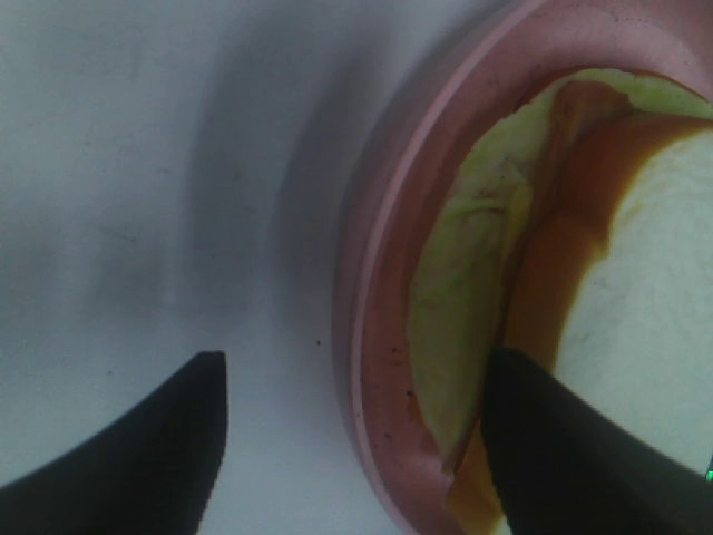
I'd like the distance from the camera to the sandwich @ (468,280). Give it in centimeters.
16.3 centimetres.

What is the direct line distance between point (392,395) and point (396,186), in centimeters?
6.6 centimetres.

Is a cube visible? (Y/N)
N.

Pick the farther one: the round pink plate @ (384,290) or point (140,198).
The round pink plate @ (384,290).

